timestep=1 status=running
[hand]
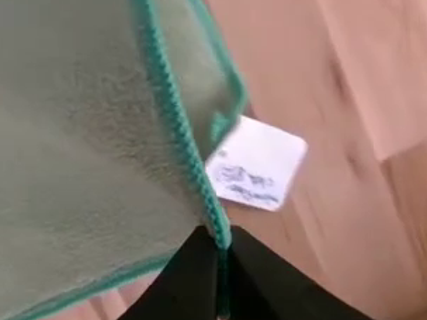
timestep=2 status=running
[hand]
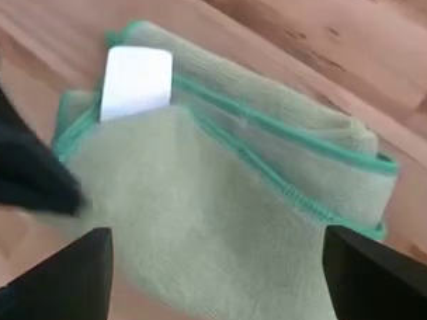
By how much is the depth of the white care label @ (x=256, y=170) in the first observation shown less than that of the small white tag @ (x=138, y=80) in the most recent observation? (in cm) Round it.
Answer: 5
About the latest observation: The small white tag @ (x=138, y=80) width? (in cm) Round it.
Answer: 4
